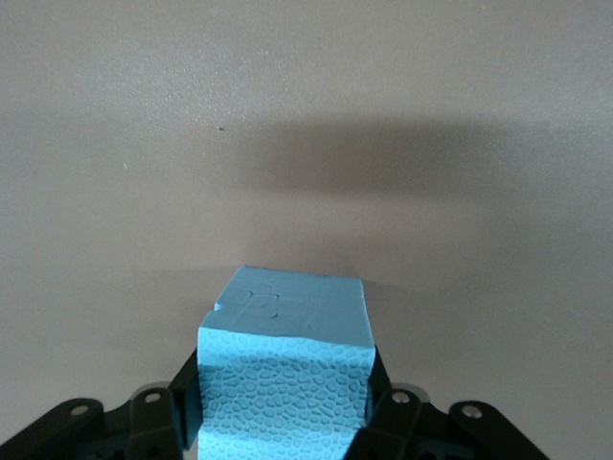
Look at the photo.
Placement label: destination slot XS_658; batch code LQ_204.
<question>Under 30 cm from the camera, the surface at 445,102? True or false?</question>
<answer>true</answer>
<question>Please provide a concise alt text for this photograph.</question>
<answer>A black robotic gripper holds a light blue block in front of a plain grey surface.</answer>
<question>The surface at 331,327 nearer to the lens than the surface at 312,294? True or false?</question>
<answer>true</answer>
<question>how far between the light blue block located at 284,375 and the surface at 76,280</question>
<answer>13 cm</answer>
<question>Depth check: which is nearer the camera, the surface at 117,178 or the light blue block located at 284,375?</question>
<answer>the light blue block located at 284,375</answer>
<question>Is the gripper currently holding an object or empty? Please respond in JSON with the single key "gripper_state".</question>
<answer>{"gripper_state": "holding an object"}</answer>
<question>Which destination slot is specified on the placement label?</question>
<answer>The specified destination slot is XS_658.</answer>
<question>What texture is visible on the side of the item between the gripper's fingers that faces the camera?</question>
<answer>The side facing the camera has a bumpy, pebbled texture.</answer>
